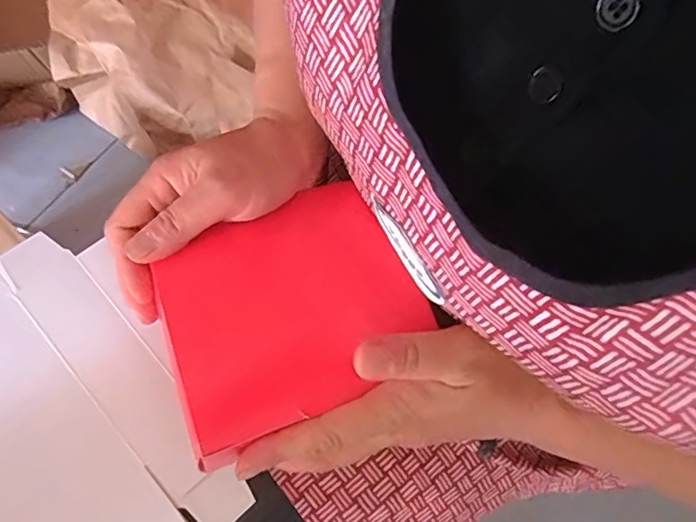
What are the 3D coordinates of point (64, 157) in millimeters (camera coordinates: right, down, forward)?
(-438, -159, 842)

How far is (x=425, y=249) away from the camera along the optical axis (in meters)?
0.210

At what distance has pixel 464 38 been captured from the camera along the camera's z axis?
0.179m

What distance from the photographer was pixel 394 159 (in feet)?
0.640

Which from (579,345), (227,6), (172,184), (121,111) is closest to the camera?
(579,345)

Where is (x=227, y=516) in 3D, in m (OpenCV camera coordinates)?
(-0.066, 0.140, 0.299)

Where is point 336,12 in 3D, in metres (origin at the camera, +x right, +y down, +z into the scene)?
(-0.004, -0.091, 0.201)

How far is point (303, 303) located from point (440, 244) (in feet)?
0.447

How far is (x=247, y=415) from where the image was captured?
29.0 cm

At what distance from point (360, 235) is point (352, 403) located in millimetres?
110

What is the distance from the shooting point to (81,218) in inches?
32.97

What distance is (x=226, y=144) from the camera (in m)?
0.286

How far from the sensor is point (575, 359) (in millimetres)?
176

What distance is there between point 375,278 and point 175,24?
533 millimetres

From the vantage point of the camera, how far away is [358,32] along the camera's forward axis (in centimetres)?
19.3

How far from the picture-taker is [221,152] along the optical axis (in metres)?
0.281

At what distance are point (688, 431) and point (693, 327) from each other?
1.68 inches

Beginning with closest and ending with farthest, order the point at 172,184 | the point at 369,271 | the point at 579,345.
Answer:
the point at 579,345, the point at 172,184, the point at 369,271

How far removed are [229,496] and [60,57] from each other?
67.6 cm

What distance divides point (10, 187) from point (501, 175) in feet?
2.766

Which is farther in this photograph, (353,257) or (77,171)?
(77,171)

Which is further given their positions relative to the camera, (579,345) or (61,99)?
(61,99)

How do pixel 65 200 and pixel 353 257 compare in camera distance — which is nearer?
pixel 353 257
